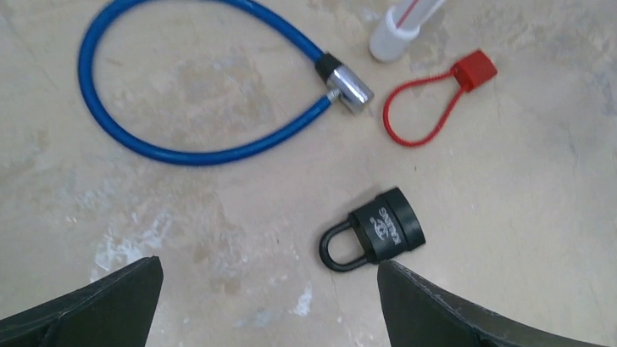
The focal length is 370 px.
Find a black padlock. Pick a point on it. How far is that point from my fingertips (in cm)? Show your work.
Where the fingertips would meet: pixel (268, 266), depth ≈ 14.8 cm
Black padlock: pixel (383, 222), depth ≈ 30.9 cm
Ahead = object depth - fingertip depth = 30.9 - 14.8 = 16.1 cm
Right of the fingertips ≈ 8.9 cm
Down from the fingertips ≈ -1.1 cm
Distance = √(ahead² + right² + down²) = √(16.1² + 8.9² + (-1.1)²) = 18.4 cm
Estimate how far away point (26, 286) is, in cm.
27.3
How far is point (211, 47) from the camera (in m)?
0.336
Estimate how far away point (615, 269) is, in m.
0.376
